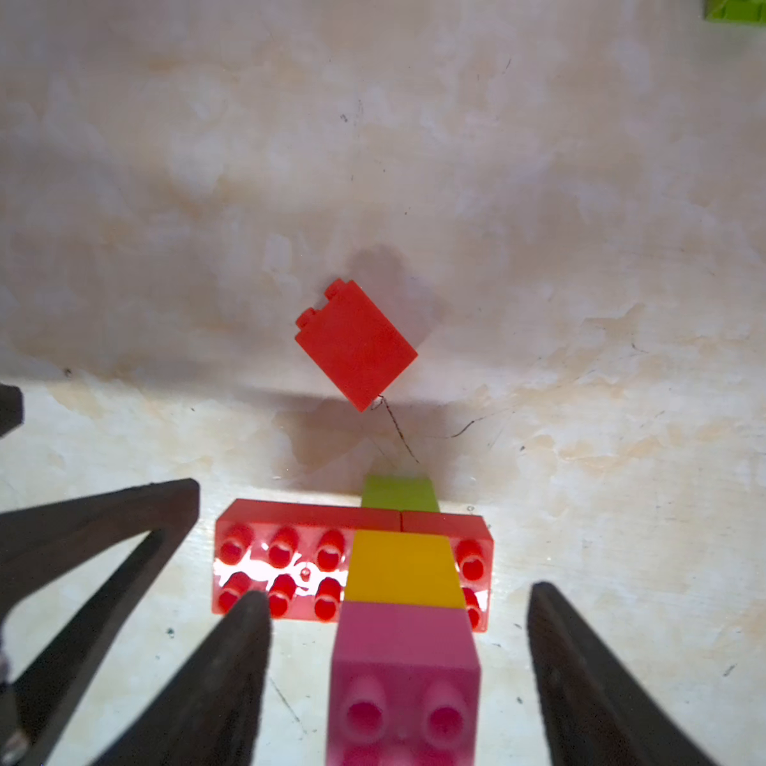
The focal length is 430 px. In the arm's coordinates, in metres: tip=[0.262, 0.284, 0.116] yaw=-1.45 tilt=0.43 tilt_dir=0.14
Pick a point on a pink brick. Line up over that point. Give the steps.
Pink brick: pixel (401, 657)
Spot straight below the gripper: (401, 553)
Gap right in the image ≈ 0.000 m
Gap up in the image ≈ -0.006 m
Image right, in the arm's axes = (cos(yaw), sin(yaw)) = (cos(-1.45), sin(-1.45)) = (0.121, -0.993)
Image up, in the arm's axes = (-sin(yaw), cos(yaw)) = (0.993, 0.121)
Move = gap right × image right + gap up × image up = 0.000 × (0.121, -0.993) + (-0.006) × (0.993, 0.121) = (-0.006, -0.001) m
New position = tip + move = (0.262, 0.284) + (-0.006, -0.001) = (0.256, 0.283) m
Distance to move = √((-0.006)² + (-0.001)²) = 0.006 m
Lined up before moving (within 0.02 m)? 0.006 < 0.02, so yes
